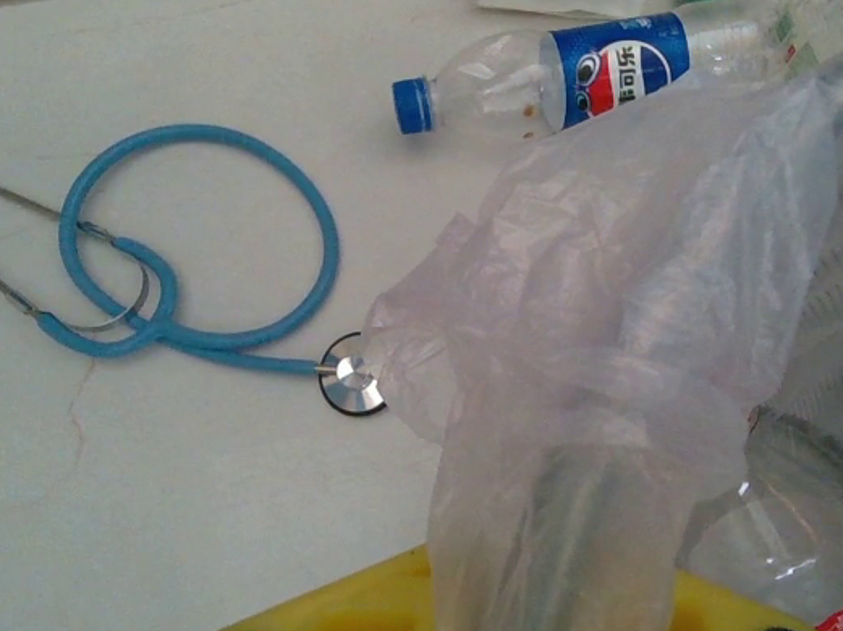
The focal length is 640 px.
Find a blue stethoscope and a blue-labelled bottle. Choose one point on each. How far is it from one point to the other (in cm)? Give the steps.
Blue stethoscope: at (348, 389), depth ≈ 34.4 cm
Blue-labelled bottle: at (521, 84), depth ≈ 35.4 cm
Gap across the image ≈ 19.3 cm
Depth gap = 35.4 - 34.4 = 1.0 cm
Straight-line distance = √(gap across the image² + depth gap²) = √(19.3² + 1.0²) = 19.3 cm
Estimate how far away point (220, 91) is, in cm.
40.0
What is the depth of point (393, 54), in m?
0.417
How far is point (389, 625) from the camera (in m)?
0.075
